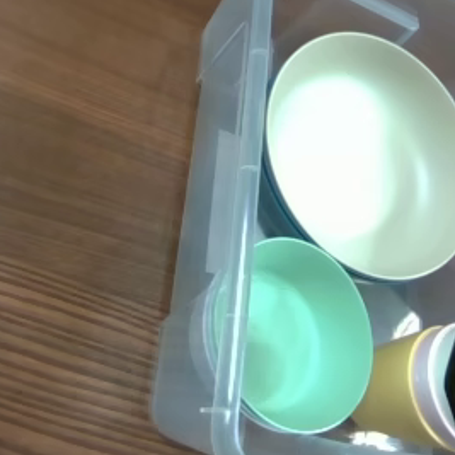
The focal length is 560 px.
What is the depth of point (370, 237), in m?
0.457
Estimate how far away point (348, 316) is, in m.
0.384
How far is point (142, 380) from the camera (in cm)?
36.7
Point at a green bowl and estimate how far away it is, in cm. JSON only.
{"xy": [309, 328], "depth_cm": 40.2}
